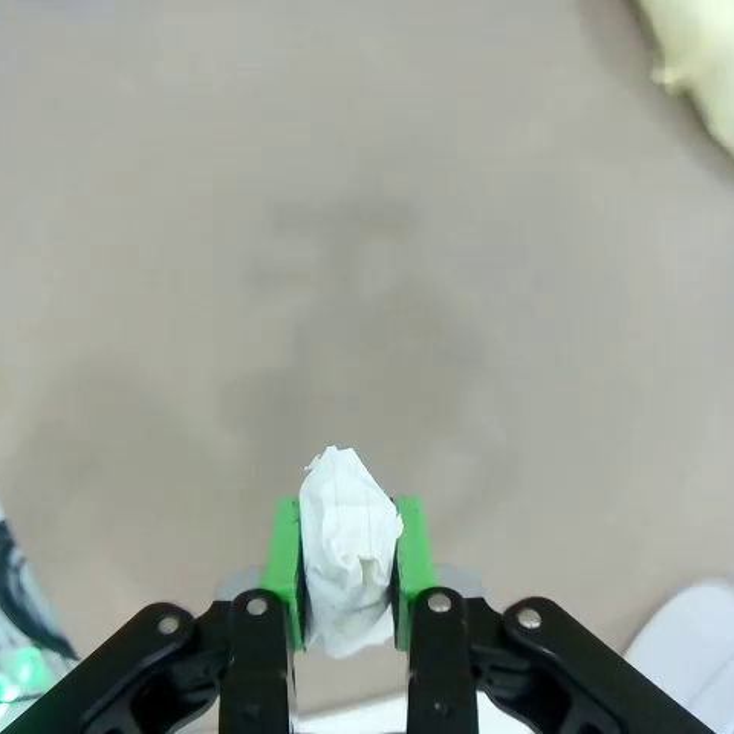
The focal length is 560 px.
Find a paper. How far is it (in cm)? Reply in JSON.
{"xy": [350, 520], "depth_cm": 12.5}
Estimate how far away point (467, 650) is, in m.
0.088
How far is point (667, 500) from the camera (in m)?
0.361
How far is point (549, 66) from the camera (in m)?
0.301
